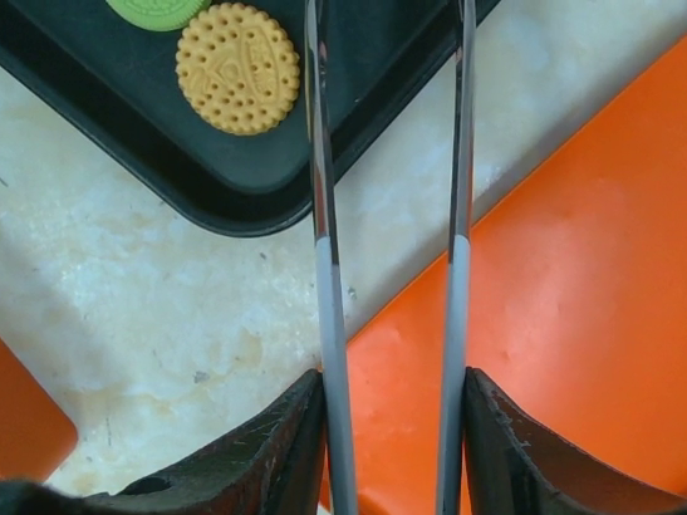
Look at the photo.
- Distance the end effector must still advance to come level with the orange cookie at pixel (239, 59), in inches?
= 5.2
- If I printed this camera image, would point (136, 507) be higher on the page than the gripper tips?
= no
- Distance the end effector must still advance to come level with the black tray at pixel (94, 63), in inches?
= 5.3
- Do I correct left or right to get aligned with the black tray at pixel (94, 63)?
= left
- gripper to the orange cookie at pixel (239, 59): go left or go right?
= left
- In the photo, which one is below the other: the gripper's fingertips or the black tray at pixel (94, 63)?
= the gripper's fingertips
